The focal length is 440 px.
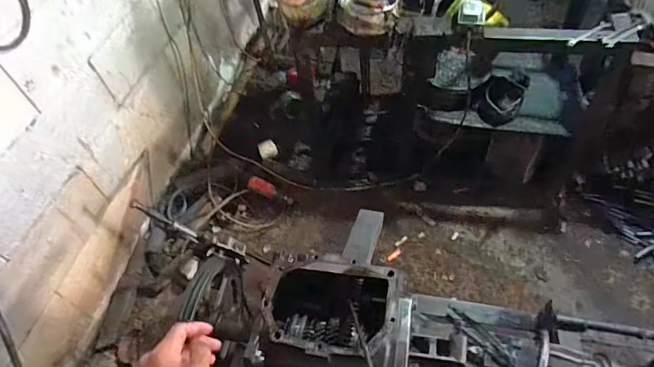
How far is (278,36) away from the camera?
2428 mm

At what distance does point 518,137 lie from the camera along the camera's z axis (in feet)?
5.22

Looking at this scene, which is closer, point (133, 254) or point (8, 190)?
point (8, 190)

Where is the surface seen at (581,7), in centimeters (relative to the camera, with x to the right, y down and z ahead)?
(90.6, -62.7, 151.3)

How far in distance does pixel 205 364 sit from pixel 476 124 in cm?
135.0

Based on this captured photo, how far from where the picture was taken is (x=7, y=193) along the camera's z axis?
1171mm

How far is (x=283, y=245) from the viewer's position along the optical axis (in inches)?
65.02

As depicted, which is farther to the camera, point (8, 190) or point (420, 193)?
point (420, 193)

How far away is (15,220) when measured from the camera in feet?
3.95

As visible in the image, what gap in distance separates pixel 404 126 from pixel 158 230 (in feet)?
3.46

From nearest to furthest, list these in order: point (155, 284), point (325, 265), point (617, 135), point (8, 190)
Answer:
point (325, 265) < point (8, 190) < point (617, 135) < point (155, 284)

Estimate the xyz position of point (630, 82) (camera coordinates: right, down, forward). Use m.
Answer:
(0.941, -0.314, 1.306)

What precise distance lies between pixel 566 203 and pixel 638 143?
317 mm

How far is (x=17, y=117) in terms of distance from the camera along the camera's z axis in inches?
46.32

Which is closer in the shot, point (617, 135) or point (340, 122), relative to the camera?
point (617, 135)

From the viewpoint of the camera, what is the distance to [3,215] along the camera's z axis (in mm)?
1166

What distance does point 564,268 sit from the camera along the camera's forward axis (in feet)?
4.95

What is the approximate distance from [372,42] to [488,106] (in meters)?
0.50

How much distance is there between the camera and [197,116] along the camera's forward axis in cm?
197.3

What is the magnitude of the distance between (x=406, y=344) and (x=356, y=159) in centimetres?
124.0

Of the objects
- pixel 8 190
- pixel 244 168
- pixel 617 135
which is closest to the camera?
pixel 8 190

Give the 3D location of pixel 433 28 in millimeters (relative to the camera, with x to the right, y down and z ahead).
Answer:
(304, -441, 1234)

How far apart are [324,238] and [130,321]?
2.482ft
